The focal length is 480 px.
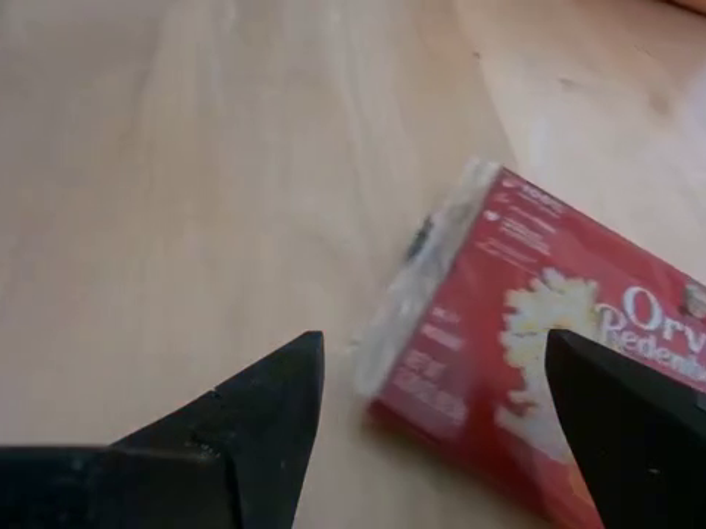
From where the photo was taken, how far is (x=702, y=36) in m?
0.318

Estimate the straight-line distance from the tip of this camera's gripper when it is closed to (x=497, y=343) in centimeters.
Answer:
2.2

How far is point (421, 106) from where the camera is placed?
0.192m

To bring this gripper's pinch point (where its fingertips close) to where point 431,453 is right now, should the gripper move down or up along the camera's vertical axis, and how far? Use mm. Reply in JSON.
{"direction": "down", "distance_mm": 27}

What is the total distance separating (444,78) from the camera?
0.683ft

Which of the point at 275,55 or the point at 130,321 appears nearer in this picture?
the point at 130,321

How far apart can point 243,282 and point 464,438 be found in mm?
69

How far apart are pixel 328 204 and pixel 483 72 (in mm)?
120

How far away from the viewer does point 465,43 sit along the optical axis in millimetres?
230

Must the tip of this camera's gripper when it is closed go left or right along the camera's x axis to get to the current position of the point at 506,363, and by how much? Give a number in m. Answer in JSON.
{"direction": "right", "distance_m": 0.020}

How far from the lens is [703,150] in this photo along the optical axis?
231 millimetres

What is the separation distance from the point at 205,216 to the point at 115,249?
2.5cm

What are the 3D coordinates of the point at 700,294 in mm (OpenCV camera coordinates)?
(114, 10, 147)

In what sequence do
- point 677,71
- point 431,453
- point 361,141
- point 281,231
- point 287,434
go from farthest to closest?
point 677,71 > point 361,141 > point 281,231 > point 431,453 > point 287,434

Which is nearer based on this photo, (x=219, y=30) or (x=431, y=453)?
(x=431, y=453)

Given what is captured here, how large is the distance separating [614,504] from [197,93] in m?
0.166

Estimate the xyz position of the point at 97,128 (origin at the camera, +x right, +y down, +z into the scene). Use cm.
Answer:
(-7.6, -4.1, 14.8)

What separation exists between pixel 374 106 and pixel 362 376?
0.111 m

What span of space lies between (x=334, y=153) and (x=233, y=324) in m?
0.072

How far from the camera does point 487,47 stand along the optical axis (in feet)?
0.766

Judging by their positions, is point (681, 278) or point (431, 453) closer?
point (431, 453)

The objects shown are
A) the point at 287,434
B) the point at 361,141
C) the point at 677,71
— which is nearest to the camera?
the point at 287,434

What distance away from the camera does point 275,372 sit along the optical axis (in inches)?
3.23

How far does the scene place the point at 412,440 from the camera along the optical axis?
0.116 m

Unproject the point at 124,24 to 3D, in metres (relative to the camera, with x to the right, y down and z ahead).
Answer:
(-0.082, -0.087, 0.178)

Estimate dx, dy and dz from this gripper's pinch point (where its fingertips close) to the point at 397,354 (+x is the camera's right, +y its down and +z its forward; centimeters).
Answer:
(-0.8, 0.3, 0.8)

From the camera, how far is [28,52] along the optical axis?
0.159m
